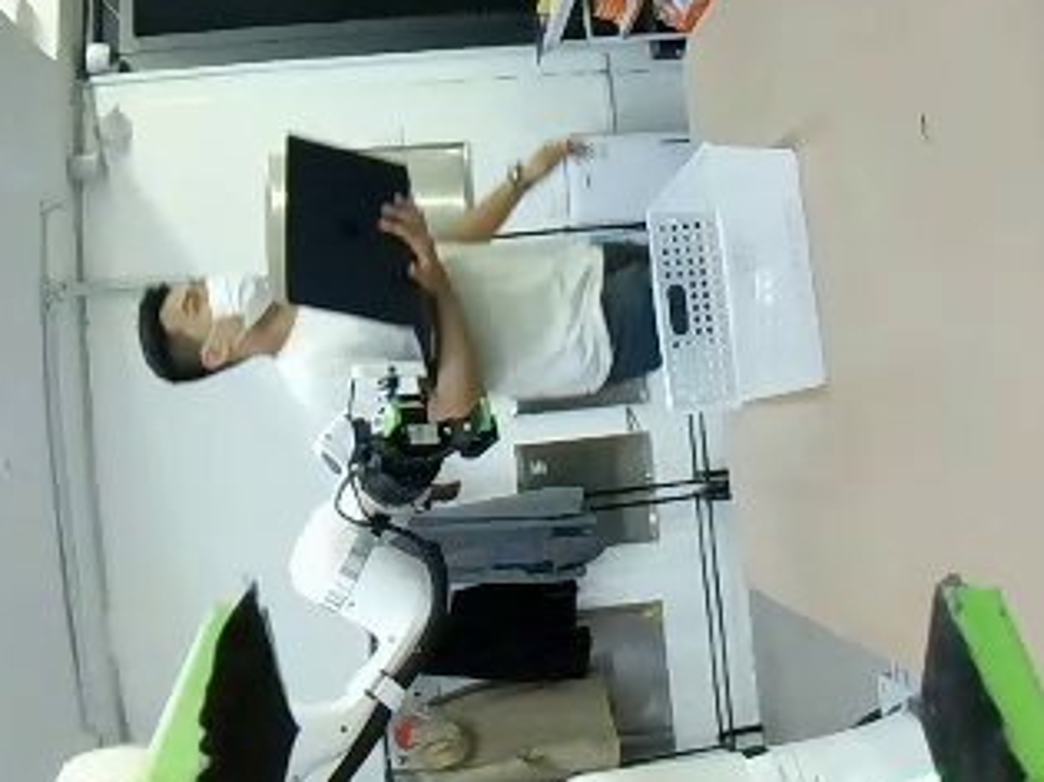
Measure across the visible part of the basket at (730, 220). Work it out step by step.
Physical span ~ 19.5 cm
Edge pixels: (716, 148), (747, 398)
Span in the image = sqrt((747 - 716)**2 + (398 - 148)**2) = 252 px
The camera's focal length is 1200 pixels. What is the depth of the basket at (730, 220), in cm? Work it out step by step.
Depth = focal length * physical span / span in the image = 1200 * 19.5 / 252 = 92.9 cm
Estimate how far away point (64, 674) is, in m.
3.500
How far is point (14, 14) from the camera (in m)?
3.697
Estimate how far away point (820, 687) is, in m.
3.564
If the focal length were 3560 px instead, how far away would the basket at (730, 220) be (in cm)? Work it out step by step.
Depth = focal length * physical span / span in the image = 3560 * 19.5 / 252 = 275.5 cm
